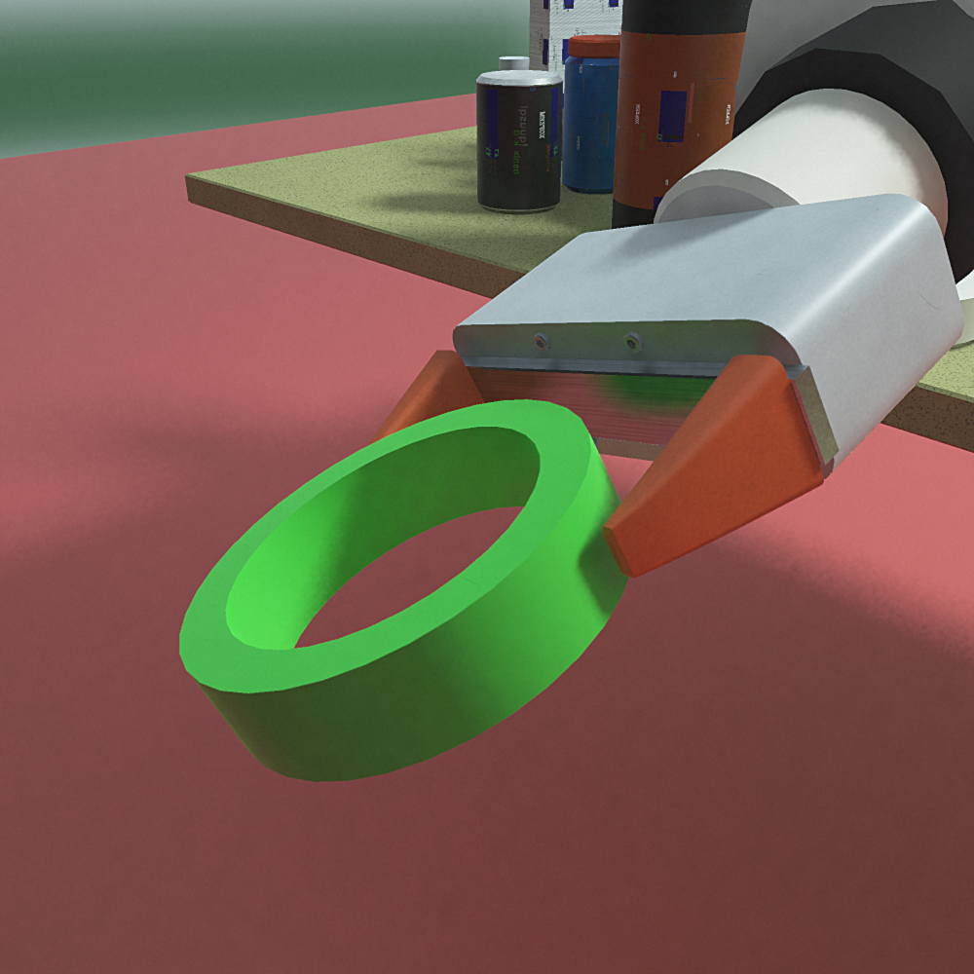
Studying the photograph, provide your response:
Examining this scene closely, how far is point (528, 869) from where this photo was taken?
3.589ft

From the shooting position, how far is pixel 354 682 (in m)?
0.177

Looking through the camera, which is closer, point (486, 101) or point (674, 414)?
point (674, 414)

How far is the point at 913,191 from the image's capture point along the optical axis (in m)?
0.262

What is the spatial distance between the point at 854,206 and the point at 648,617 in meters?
1.305

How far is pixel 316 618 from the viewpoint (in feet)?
4.920

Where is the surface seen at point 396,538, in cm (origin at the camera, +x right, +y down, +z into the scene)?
(-2.3, 1.3, 26.2)

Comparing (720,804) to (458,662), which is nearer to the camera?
(458,662)

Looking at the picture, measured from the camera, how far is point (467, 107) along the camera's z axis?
597.7cm

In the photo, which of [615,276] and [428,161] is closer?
[615,276]

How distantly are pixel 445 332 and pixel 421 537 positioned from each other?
1.001 m

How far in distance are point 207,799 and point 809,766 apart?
0.720 meters

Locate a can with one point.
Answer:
[519,140]

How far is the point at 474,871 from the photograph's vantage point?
109.2cm

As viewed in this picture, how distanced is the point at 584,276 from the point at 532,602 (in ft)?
0.393

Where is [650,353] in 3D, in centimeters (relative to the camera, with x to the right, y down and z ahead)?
(3.7, -3.1, 23.1)

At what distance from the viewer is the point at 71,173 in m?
4.380

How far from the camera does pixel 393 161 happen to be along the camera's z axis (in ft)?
3.601
